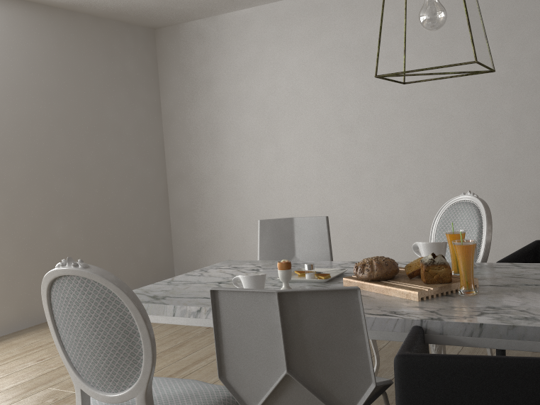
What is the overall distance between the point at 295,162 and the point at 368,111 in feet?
2.48

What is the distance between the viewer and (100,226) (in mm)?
5143

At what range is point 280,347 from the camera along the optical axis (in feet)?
4.84

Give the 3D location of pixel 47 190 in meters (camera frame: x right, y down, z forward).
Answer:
(-1.67, -0.09, 4.66)

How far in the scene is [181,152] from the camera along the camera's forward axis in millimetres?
5822

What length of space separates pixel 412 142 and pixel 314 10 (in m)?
1.35

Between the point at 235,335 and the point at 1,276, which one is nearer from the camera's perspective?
the point at 235,335

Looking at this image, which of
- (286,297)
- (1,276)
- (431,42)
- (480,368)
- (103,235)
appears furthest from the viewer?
(103,235)

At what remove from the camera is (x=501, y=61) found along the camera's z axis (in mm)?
4434

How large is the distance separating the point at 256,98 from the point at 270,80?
202 mm

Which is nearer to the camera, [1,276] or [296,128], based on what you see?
[1,276]

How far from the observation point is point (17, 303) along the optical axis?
4398 millimetres

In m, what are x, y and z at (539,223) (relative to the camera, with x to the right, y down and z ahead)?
(1.86, 0.14, 4.42)

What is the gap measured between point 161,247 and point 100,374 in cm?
419

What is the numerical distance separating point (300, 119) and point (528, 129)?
1742 millimetres

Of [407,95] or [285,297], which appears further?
[407,95]

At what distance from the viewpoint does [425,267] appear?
1.99 metres

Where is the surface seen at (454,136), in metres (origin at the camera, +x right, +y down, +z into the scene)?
(1.35, -0.48, 4.64)

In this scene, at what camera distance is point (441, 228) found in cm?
294

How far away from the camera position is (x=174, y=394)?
1.83 m

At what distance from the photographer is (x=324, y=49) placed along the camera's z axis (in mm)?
5051

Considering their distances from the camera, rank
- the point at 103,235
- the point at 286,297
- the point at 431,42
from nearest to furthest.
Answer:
1. the point at 286,297
2. the point at 431,42
3. the point at 103,235

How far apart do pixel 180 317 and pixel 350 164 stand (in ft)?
10.4
